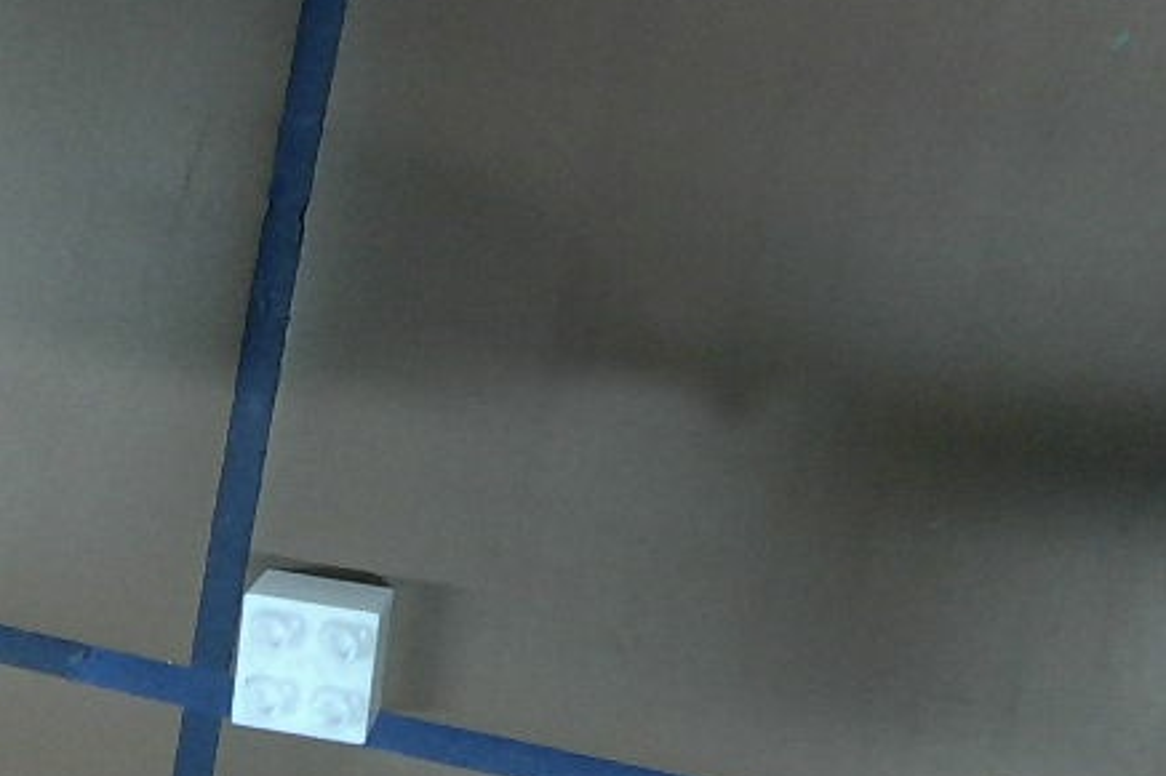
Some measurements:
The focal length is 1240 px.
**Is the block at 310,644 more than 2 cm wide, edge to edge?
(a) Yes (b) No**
(a) Yes

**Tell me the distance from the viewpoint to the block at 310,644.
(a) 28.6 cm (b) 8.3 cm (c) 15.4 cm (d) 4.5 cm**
(a) 28.6 cm

